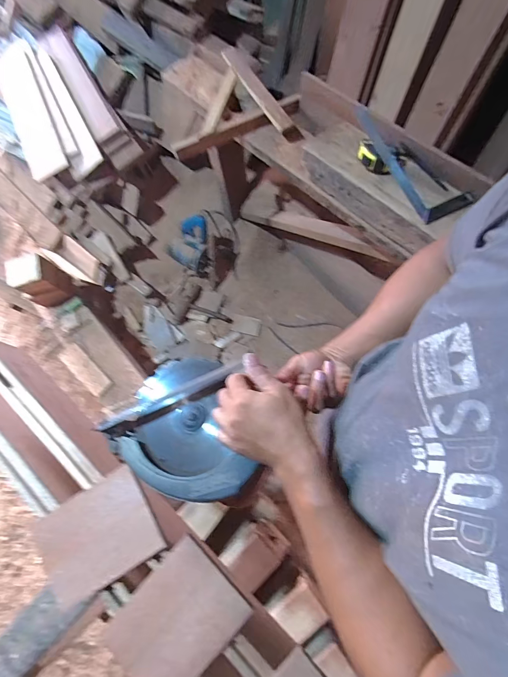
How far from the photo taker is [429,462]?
0.276 metres

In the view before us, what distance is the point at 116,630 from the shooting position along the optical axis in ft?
1.555

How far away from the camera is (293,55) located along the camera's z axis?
1441 millimetres

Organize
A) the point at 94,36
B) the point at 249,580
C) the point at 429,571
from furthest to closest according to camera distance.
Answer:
the point at 94,36 > the point at 249,580 > the point at 429,571

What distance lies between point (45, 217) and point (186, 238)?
57.0 centimetres

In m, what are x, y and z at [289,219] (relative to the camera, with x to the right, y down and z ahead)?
(0.128, -0.433, 1.234)

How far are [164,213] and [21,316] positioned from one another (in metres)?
0.838

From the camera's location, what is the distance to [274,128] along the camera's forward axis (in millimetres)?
919

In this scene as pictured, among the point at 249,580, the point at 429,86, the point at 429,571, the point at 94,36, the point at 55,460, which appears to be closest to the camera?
the point at 429,571

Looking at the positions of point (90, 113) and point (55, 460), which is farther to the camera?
point (90, 113)

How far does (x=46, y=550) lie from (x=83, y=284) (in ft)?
3.482

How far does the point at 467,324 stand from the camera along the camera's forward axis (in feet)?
0.794

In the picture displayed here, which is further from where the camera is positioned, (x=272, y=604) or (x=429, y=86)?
(x=272, y=604)

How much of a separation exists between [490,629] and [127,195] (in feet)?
5.379

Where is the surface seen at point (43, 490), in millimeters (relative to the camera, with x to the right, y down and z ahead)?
(-343, 247, 554)

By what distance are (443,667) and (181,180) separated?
170.7 cm

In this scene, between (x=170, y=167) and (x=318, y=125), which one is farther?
(x=170, y=167)

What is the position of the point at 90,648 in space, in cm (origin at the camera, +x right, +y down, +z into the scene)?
(-60.9, 115.2, 126.4)

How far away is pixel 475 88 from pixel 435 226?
0.469 metres

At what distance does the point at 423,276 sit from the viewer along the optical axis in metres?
0.482

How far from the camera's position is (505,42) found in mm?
753

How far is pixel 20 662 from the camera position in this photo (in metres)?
0.585

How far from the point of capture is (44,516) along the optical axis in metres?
0.532
